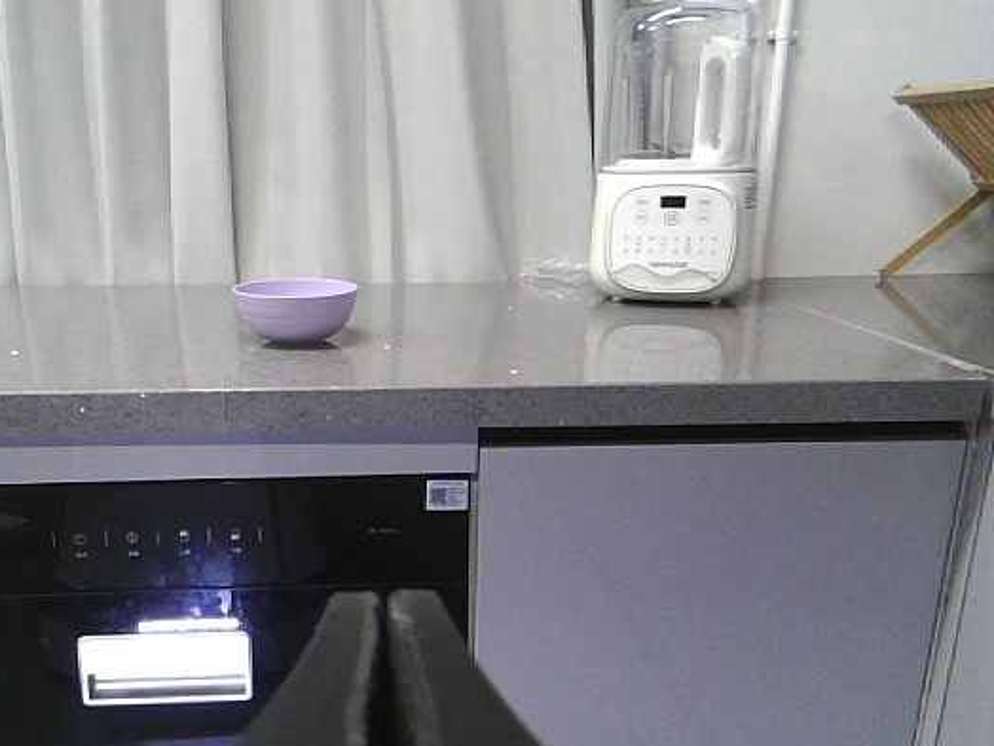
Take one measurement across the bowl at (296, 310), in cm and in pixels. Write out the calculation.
Actual size ≈ 11.8 cm
Edge pixels: (238, 310), (351, 310)
Apparent size = 351 - 238 = 113 px
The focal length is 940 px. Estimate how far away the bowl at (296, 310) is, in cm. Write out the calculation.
Distance from the camera = focal length · actual size / apparent size = 940 · 11.8 / 113 = 98.2 cm
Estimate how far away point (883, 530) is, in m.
0.906
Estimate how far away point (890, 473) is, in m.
0.888
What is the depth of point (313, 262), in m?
1.440
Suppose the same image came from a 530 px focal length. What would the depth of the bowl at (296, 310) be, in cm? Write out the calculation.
Distance from the camera = focal length · actual size / apparent size = 530 · 11.8 / 113 = 55.3 cm
